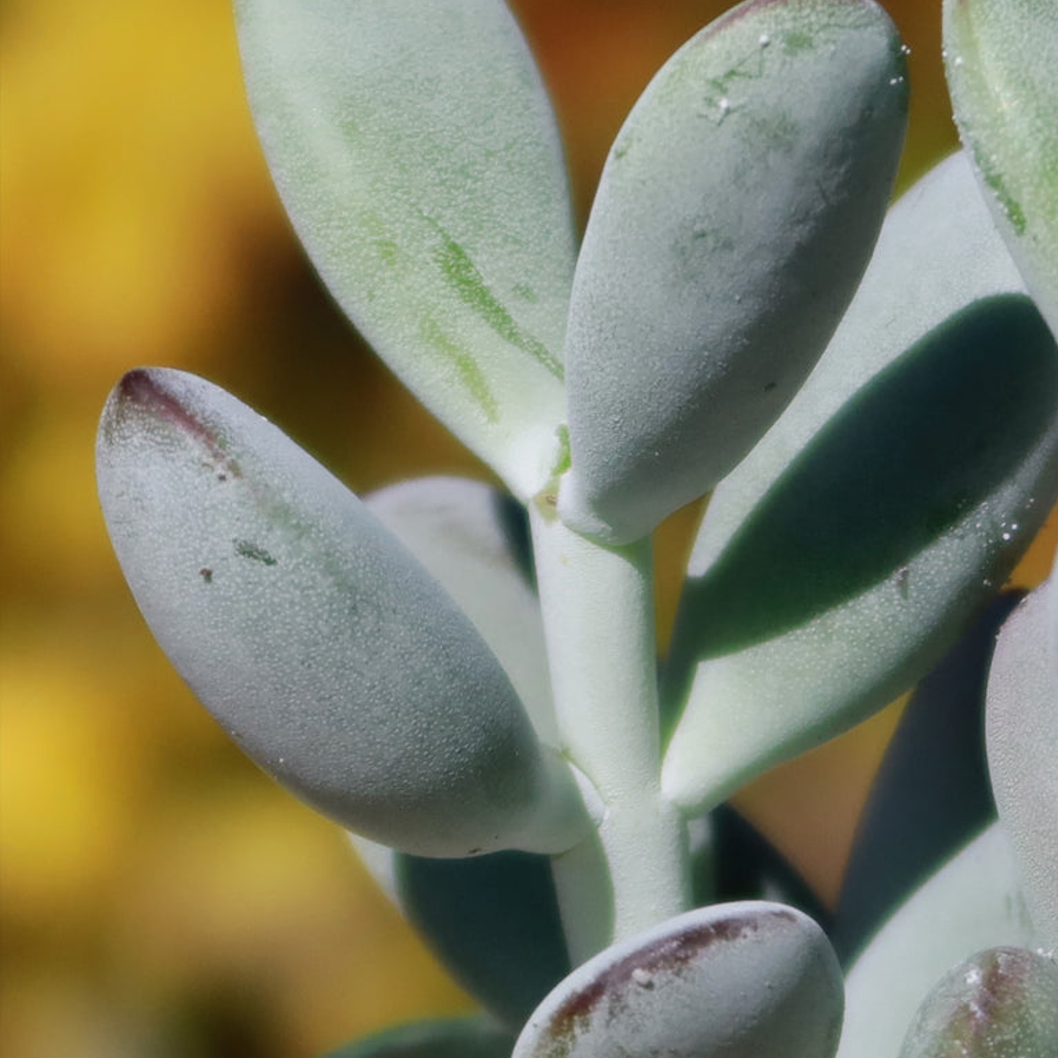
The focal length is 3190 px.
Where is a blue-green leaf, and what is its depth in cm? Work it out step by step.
Position in the image: (874, 502)
Opposite edges: (700, 803), (1002, 252)
Size in pixels = √((1002 - 700)² + (803 - 252)²) = 628 px
Actual size ≈ 3.2 cm
Depth = focal length · actual size / size in pixels = 3190 · 3.2 / 628 = 16.3 cm
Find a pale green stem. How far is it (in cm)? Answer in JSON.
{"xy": [648, 884], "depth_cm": 15.8}
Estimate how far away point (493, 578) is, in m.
0.177
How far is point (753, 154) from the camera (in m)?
0.140
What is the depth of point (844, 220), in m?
0.143
